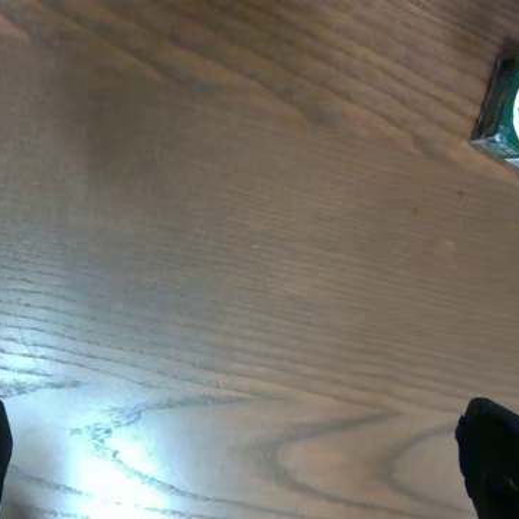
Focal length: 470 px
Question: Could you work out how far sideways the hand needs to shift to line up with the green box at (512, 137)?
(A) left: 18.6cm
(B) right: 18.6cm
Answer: B

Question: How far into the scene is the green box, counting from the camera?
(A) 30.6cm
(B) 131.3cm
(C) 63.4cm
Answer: A

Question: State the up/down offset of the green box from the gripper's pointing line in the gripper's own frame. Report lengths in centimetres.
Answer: up: 1.1cm

